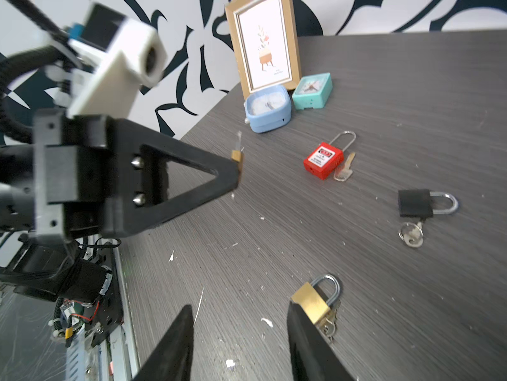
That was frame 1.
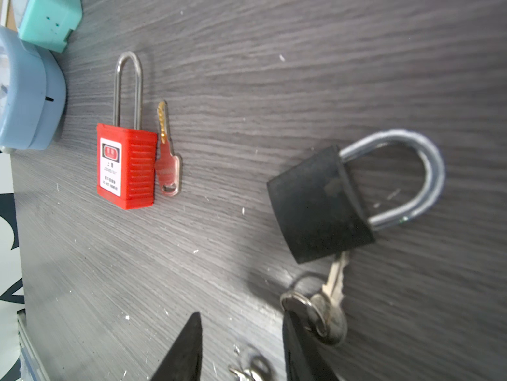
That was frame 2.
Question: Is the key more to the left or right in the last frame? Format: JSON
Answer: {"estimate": "left"}

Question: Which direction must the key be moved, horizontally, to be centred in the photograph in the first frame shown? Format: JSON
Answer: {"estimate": "left"}

